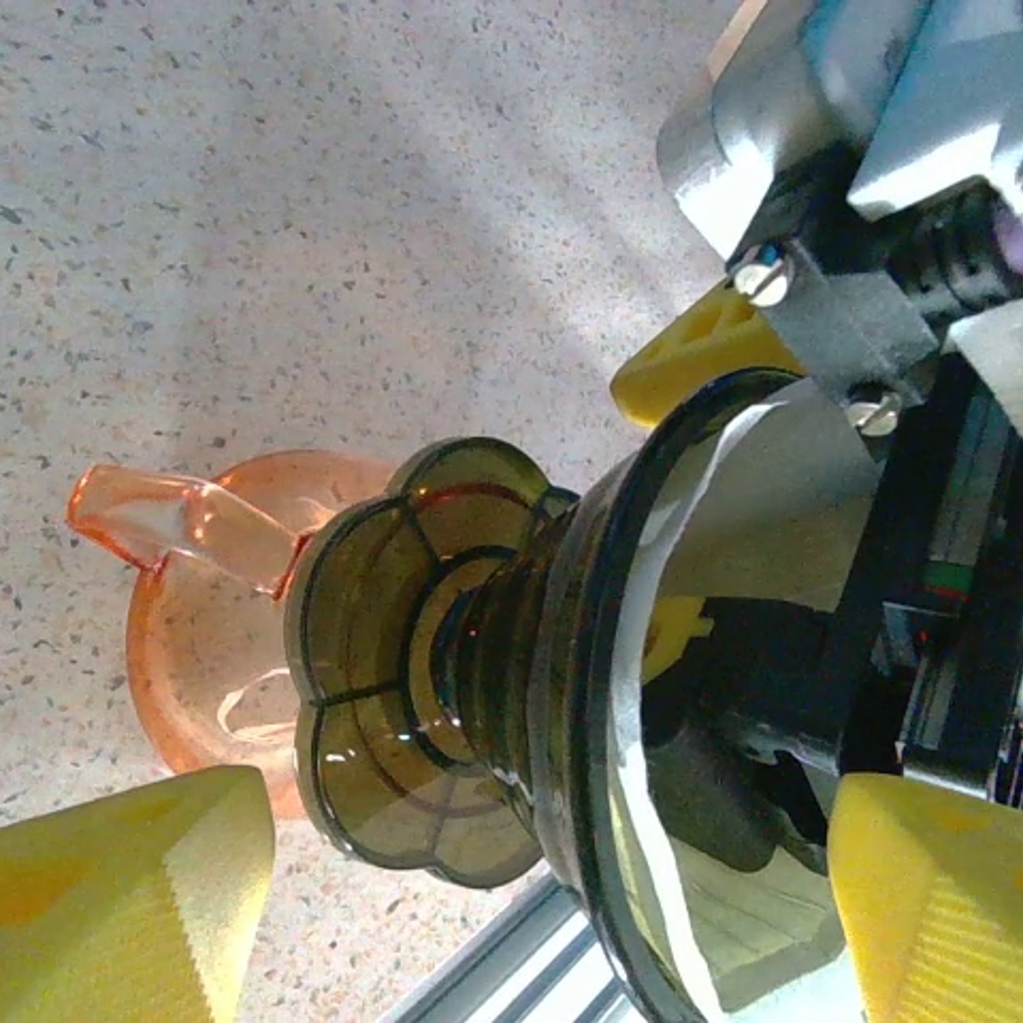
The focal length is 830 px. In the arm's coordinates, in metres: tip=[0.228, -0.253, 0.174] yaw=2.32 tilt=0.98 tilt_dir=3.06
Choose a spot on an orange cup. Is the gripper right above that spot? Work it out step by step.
Orange cup: at (207, 640)
Going straight down, the gripper lands at: (66, 702)
Offset right in the image ~ 0.035 m
Offset up in the image ~ 0.015 m
Image right, in the arm's axes = (cos(yaw), sin(yaw)) = (cos(2.32), sin(2.32)) = (-0.681, 0.732)
Image up, in the arm's axes = (-sin(yaw), cos(yaw)) = (-0.732, -0.681)
Move = offset right * image right + offset up * image up = 0.035 * (-0.681, 0.732) + 0.015 * (-0.732, -0.681) = (-0.035, 0.015) m
Goal = tip + move = (0.228, -0.253) + (-0.035, 0.015) = (0.193, -0.238) m
Distance to move = sqrt((-0.035)**2 + 0.015**2) = 0.038 m
Lined up (within 0.02 m)? 0.038 >= 0.02, so no
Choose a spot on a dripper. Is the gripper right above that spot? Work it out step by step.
Dripper: at (420, 683)
Going straight down, the gripper lands at: (66, 702)
Offset right in the image ~ 0.037 m
Offset up in the image ~ 0.009 m
Image right, in the arm's axes = (cos(yaw), sin(yaw)) = (cos(2.32), sin(2.32)) = (-0.681, 0.732)
Image up, in the arm's axes = (-sin(yaw), cos(yaw)) = (-0.732, -0.681)
Move = offset right * image right + offset up * image up = 0.037 * (-0.681, 0.732) + 0.009 * (-0.732, -0.681) = (-0.032, 0.021) m
Goal = tip + move = (0.228, -0.253) + (-0.032, 0.021) = (0.196, -0.232) m
Distance to move = sqrt((-0.032)**2 + 0.021**2) = 0.038 m
Lined up (within 0.02 m)? 0.038 >= 0.02, so no
